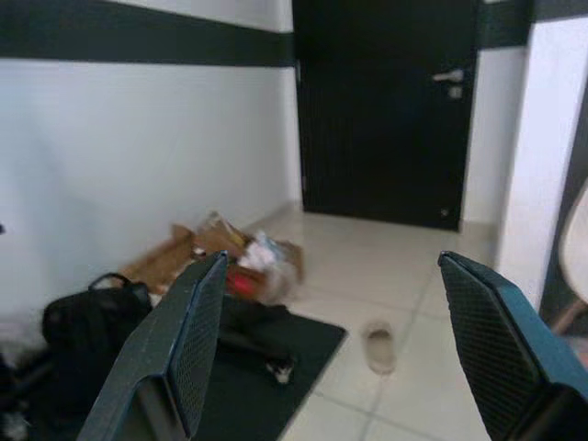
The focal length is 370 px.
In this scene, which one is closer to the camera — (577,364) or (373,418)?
(577,364)

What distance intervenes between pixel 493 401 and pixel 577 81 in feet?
3.615

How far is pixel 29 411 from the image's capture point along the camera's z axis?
942 millimetres

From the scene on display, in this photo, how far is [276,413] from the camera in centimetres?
93.4

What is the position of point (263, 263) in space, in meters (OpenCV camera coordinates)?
(-0.118, 0.174, 1.388)

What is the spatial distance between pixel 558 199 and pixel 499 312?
3.657 feet

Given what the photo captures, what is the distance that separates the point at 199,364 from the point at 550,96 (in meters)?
1.126

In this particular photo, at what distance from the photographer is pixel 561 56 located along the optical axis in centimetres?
89.4

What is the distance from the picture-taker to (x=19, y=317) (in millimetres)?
996

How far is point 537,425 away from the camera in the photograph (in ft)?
0.218

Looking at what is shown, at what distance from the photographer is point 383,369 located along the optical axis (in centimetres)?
109.2

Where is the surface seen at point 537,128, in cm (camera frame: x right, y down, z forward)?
(63.2, -23.1, 95.4)

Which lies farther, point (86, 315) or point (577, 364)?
point (86, 315)

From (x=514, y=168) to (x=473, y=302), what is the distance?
108.6cm

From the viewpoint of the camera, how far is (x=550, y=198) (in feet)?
3.213

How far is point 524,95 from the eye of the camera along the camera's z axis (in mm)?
950

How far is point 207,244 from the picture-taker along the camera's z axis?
1.460 metres

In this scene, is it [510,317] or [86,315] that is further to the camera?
[86,315]

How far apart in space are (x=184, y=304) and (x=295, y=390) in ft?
3.408

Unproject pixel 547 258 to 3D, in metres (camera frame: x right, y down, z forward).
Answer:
(0.713, 0.118, 1.037)

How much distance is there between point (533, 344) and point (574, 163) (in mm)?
1107
